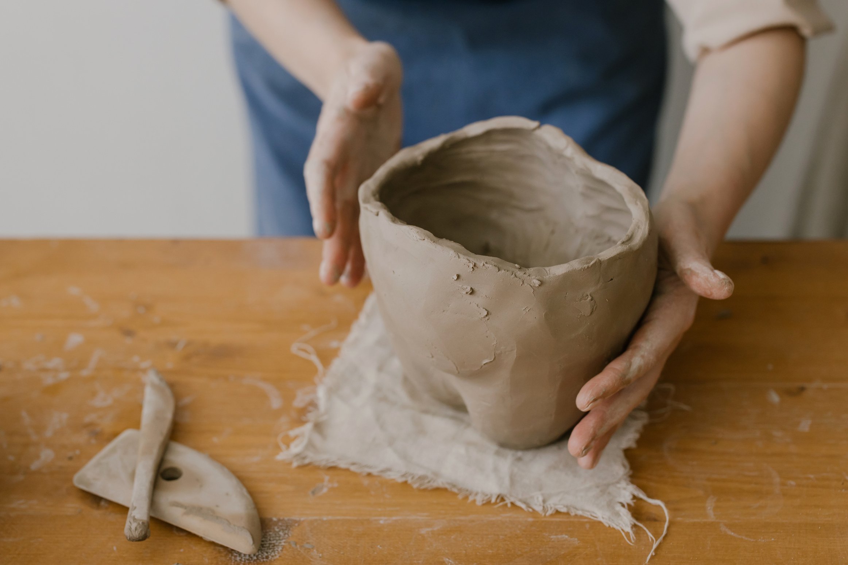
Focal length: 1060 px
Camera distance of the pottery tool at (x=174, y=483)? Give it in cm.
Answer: The range from the camera to the pottery tool at (x=174, y=483) is 65.2 cm.
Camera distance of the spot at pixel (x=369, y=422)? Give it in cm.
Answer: The range from the camera to the spot at pixel (x=369, y=422) is 70.5 cm.
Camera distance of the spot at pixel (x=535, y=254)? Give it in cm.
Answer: The range from the camera to the spot at pixel (x=535, y=254) is 75.7 cm.
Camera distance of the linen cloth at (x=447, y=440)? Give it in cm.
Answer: The range from the camera to the linen cloth at (x=447, y=440) is 69.3 cm.
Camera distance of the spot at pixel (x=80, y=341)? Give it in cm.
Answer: The range from the camera to the spot at pixel (x=80, y=341) is 77.4 cm.
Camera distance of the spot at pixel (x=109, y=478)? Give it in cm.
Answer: The range from the camera to the spot at pixel (x=109, y=478) is 65.3 cm.
